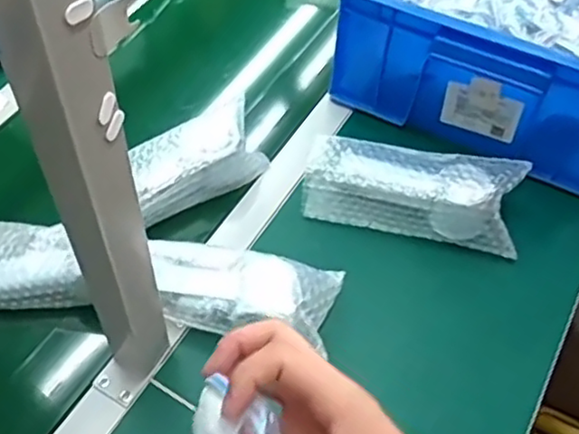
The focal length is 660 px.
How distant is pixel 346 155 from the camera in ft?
2.23

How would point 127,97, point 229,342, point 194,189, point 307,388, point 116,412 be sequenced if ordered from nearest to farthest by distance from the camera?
point 307,388
point 229,342
point 116,412
point 194,189
point 127,97

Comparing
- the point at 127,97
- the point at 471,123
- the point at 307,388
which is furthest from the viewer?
the point at 127,97

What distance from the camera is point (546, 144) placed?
2.339ft

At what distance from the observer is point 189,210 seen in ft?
2.36

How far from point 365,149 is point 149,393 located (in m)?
0.32

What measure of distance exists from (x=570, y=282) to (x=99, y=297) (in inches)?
18.48

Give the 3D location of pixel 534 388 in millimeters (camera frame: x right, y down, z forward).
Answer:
(251, 177, 713)

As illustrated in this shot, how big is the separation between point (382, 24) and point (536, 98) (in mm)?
169

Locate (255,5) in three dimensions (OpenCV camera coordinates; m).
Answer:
(-0.085, -0.523, 1.616)

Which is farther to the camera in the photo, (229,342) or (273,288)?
(273,288)

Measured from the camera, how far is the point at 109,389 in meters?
0.58

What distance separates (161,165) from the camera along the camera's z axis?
670 millimetres

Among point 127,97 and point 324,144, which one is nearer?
point 324,144

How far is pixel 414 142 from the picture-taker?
0.80 meters

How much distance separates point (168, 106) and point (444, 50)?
130.7 cm

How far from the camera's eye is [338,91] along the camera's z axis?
79.5cm

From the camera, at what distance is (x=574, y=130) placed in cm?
68.5

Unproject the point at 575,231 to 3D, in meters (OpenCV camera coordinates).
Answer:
(0.302, 0.014, 0.729)

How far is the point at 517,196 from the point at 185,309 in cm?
37.5

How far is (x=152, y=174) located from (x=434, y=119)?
1.072 ft

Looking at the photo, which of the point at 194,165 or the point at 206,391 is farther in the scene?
the point at 194,165

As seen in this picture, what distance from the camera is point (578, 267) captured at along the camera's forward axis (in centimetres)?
70.8
